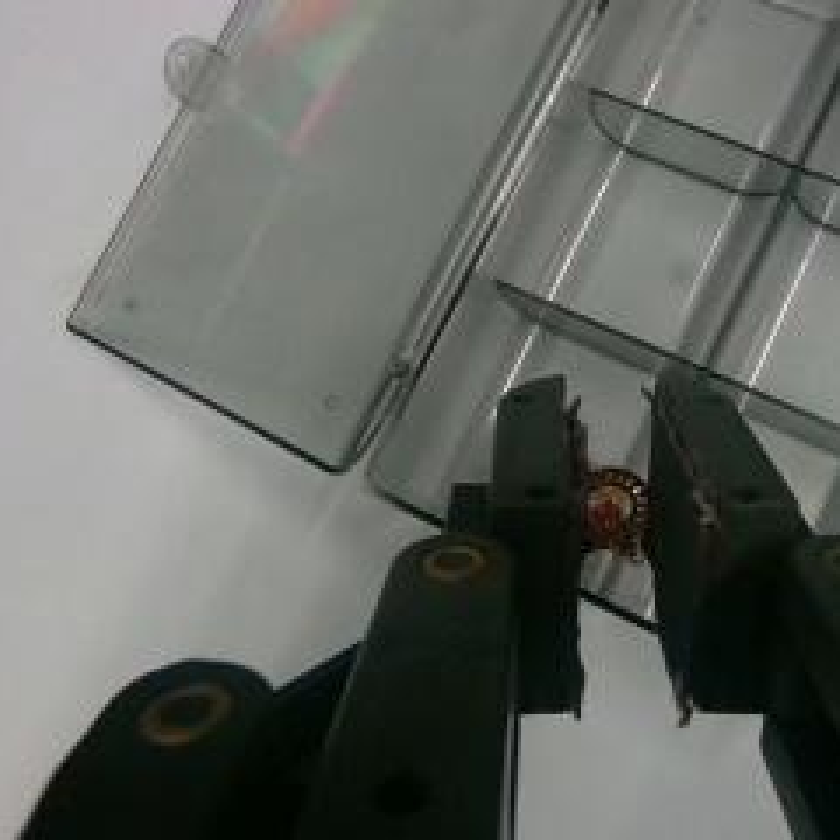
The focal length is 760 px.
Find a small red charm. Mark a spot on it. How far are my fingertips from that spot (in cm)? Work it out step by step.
Where the fingertips would meet: at (603, 471), depth ≈ 11.4 cm
Small red charm: at (614, 509), depth ≈ 9.4 cm
Forward = object depth − fingertip depth = 9.4 − 11.4 = -2.0 cm
Right of the fingertips ≈ 0.0 cm
Down from the fingertips ≈ 0.3 cm
Straight-line distance = √(forward² + right² + down²) = √((-2.0)² + 0.0² + 0.3²) = 2.0 cm
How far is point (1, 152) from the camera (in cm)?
25.3
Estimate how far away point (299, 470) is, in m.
0.23
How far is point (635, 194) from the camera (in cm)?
22.3
